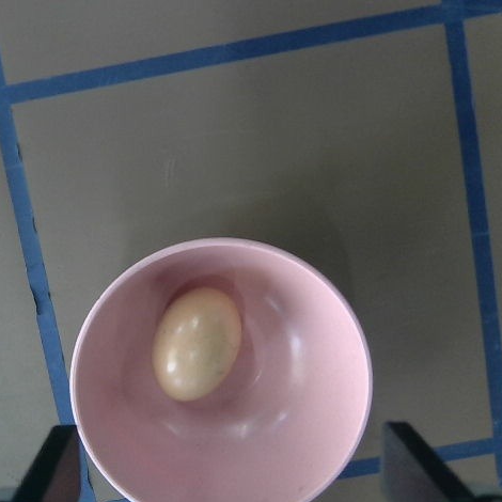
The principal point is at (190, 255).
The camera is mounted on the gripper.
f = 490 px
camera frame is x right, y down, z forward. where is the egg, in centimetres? (0.3, 4.5, 24.2)
